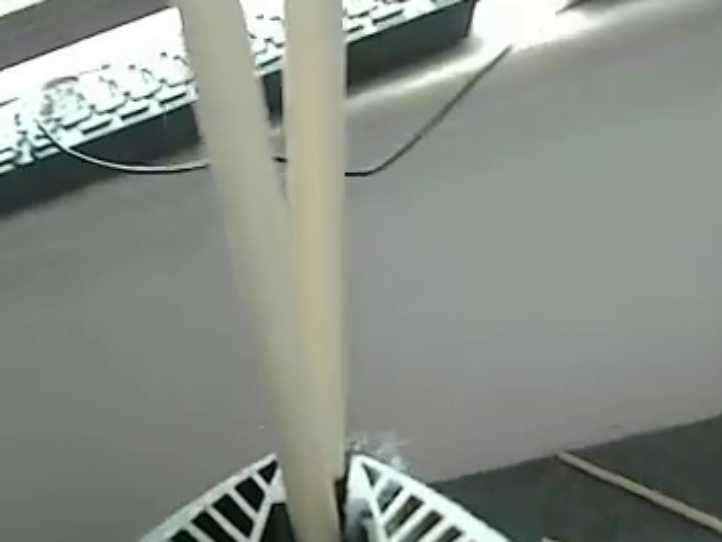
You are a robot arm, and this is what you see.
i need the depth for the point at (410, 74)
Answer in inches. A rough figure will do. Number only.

18

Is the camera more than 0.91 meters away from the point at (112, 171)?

no

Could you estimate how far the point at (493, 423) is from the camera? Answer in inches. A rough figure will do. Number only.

22

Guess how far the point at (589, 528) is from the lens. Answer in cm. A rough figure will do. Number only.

53

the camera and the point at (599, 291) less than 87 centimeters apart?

yes

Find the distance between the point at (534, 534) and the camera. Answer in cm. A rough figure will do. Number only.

53

